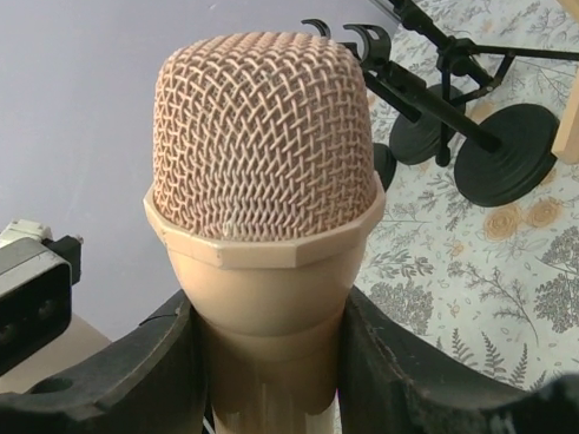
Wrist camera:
the spot at (247, 241) distance from lens - 9.1 cm
d_depth(the spot at (433, 234), the spot at (217, 68)) - 46.6 cm
depth reading for the spot at (170, 270) - 77.1 cm
